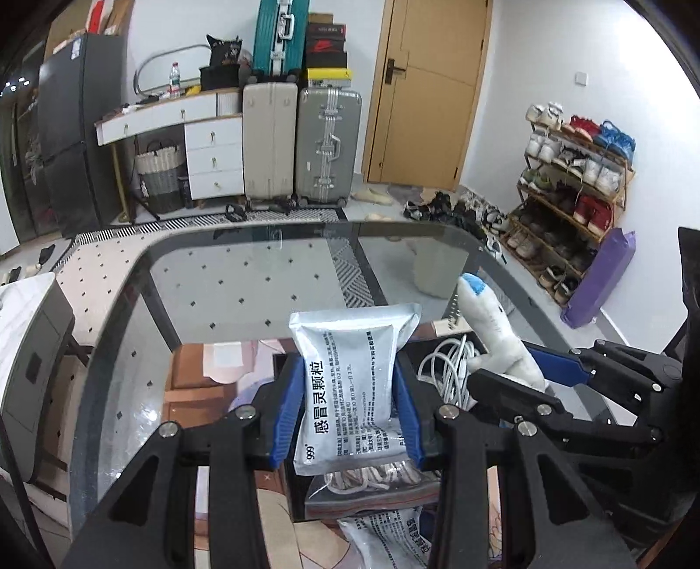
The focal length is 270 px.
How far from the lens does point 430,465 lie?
0.206ft

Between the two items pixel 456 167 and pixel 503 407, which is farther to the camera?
pixel 456 167

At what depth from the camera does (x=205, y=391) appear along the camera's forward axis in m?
0.220

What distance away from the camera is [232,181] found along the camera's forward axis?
1379mm

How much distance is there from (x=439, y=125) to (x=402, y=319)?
228.6 centimetres

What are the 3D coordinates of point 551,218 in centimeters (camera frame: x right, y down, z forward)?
(121.4, -43.3, 122.7)

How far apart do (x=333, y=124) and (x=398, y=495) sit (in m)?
1.530

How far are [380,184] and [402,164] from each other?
259 millimetres

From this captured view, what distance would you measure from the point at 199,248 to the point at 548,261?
171.5 cm

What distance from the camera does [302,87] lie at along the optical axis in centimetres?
117.7

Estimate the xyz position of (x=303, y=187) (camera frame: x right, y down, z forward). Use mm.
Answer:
(-262, -611, 1488)

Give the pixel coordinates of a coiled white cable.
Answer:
(441,371)

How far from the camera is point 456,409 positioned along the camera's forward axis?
0.076 m

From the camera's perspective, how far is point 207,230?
45.5 cm

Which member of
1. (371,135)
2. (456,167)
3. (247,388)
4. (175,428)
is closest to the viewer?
(175,428)

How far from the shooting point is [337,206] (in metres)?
1.600

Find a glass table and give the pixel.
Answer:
(245, 285)

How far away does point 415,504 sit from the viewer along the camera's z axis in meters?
0.116

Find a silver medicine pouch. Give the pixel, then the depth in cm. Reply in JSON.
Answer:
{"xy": [352, 389], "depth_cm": 11.5}

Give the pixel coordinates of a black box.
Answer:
(286,490)

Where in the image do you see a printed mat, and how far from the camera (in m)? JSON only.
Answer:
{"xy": [197, 377], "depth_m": 0.229}

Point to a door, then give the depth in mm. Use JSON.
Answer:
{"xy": [425, 91], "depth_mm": 1591}

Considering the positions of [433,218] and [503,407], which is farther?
[433,218]
